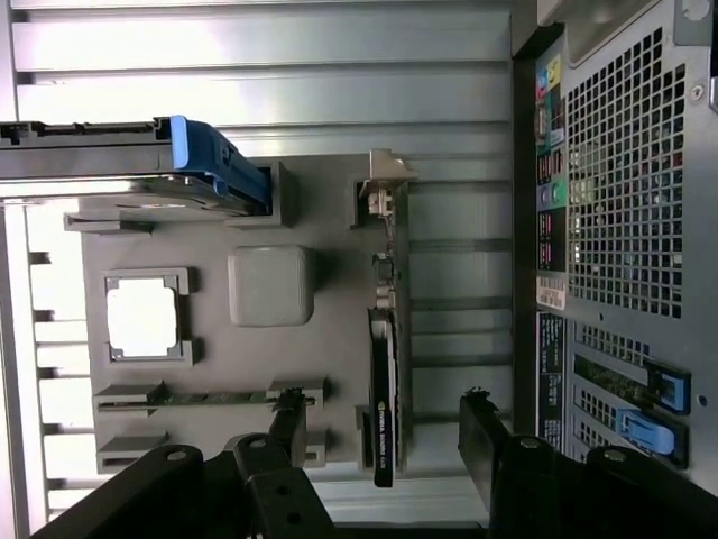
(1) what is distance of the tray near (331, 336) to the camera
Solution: Somewhere near 0.30 m.
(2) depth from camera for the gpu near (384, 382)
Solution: 0.22 m from the camera.
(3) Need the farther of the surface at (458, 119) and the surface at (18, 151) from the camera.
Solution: The surface at (458, 119) is deeper.
